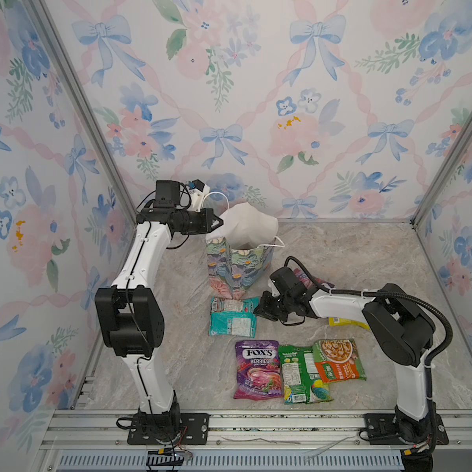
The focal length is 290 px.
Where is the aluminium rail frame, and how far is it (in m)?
(237, 442), 0.741 m
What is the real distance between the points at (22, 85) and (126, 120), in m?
0.29
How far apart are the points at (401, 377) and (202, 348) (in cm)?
54.9
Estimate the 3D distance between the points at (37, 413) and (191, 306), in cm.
46.2
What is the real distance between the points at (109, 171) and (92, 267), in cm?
34.2
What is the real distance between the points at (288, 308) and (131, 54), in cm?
81.9
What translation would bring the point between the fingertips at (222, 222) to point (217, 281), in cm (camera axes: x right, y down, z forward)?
-2.8, 18.8, 9.9
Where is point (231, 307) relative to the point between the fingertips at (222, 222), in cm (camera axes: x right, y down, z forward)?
2.2, 26.8, 5.8
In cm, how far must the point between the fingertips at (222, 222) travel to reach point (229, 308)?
27.6
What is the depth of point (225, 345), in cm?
90.0
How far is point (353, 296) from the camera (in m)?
0.62
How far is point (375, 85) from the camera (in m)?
0.87
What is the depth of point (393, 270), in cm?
107.8
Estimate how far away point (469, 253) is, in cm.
97.1
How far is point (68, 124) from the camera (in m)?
0.84
